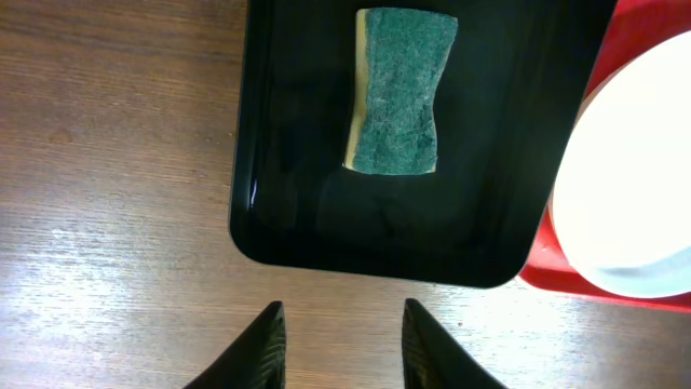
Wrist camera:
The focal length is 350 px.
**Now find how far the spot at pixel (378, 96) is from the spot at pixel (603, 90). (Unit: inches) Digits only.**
5.8

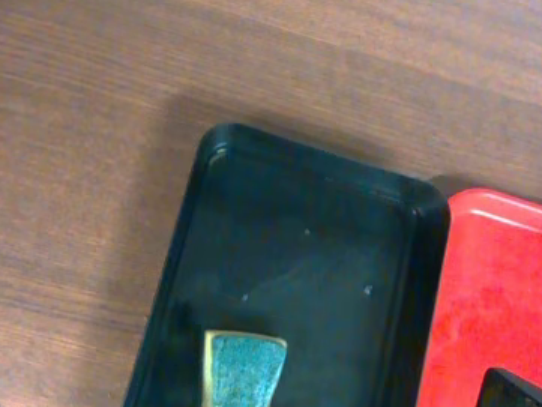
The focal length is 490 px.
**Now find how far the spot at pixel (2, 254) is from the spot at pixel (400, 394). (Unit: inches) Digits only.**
11.7

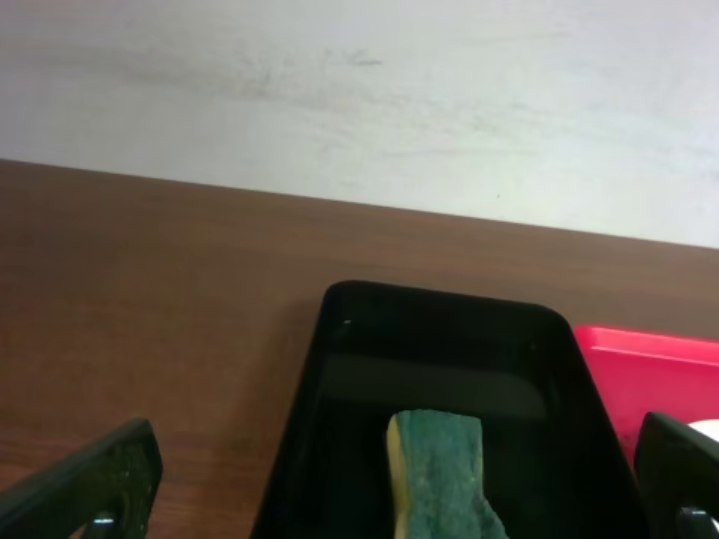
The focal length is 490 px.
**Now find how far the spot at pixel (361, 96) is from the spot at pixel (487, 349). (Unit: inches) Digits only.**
13.0

